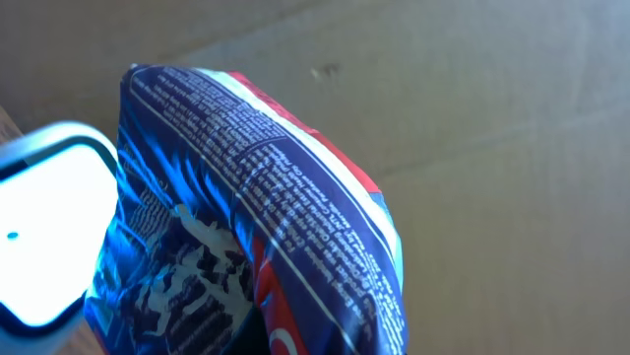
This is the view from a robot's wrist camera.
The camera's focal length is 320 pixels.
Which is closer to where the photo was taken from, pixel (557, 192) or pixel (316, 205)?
Pixel (316, 205), by the look of it.
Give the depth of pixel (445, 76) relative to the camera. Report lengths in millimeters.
246 millimeters.
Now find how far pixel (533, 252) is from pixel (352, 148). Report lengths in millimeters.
Best guess: 210 millimeters.
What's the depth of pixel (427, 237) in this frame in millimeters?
Roughly 300 millimeters.
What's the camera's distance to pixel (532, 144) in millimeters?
267 millimeters or so.
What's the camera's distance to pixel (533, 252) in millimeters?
Depth: 308 millimeters.
